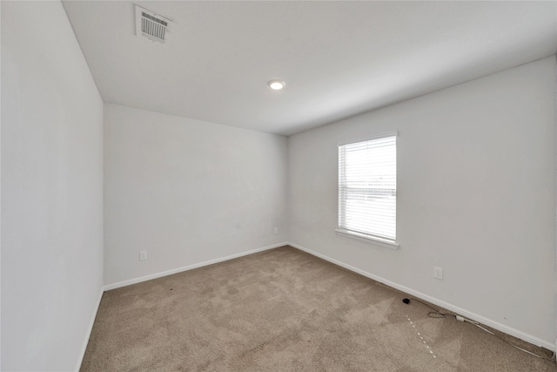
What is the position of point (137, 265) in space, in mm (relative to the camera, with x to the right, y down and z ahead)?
(-1901, 1071, 2830)

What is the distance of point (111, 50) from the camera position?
1610 millimetres

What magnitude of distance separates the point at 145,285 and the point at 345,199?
306cm

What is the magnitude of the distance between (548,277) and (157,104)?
13.9 feet

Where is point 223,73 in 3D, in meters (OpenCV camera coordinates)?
(-0.51, -1.04, 1.93)

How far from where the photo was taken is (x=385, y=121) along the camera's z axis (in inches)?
108

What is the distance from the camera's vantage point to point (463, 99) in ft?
6.90

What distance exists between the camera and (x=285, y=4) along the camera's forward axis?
1210mm

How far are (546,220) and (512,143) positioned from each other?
26.9 inches

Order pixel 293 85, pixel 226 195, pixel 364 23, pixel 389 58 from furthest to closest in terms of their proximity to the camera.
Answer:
1. pixel 226 195
2. pixel 293 85
3. pixel 389 58
4. pixel 364 23

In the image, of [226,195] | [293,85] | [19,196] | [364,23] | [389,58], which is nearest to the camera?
[19,196]

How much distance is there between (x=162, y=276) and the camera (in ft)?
9.82

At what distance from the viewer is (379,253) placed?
2.83 meters

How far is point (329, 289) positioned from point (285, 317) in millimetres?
766

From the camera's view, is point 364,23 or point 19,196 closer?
point 19,196

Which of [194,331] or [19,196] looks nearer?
[19,196]

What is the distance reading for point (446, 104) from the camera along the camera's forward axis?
2.22m

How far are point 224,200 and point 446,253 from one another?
3089mm

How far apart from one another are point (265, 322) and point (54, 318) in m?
1.54

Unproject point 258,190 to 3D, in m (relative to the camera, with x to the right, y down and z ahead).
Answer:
(-0.38, 0.08, 4.05)

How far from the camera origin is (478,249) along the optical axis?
202cm

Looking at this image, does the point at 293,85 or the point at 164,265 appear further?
the point at 164,265

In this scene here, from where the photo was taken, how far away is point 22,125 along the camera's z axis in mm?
831
